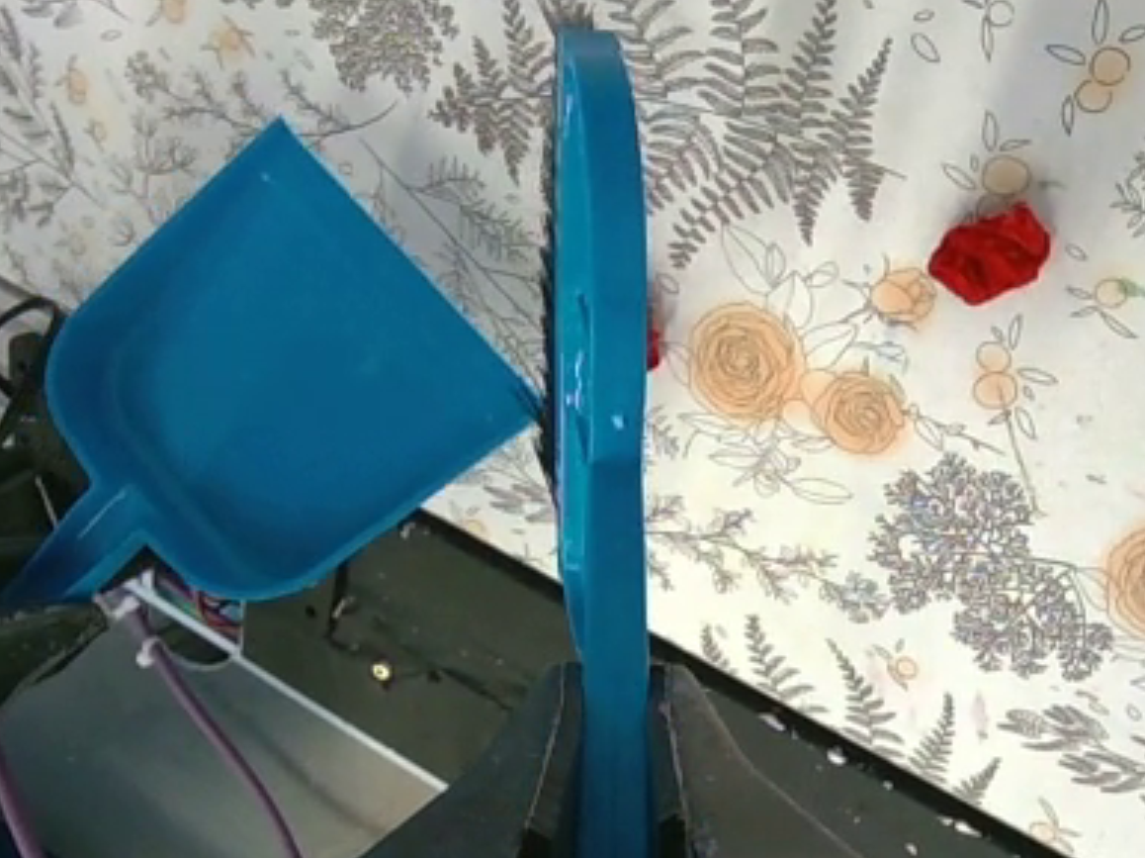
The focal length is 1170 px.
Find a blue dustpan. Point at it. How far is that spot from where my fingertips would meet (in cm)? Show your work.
Where the fingertips would meet: pixel (608, 695), depth ≈ 14.9 cm
Blue dustpan: pixel (265, 390), depth ≈ 35.4 cm
Forward = object depth - fingertip depth = 35.4 - 14.9 = 20.5 cm
Right of the fingertips ≈ -10.7 cm
Down from the fingertips ≈ -6.6 cm
Total distance = √(forward² + right² + down²) = √(20.5² + (-10.7)² + (-6.6)²) = 24.0 cm
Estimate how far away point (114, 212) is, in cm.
48.5
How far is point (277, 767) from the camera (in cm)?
58.3
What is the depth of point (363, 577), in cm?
49.7
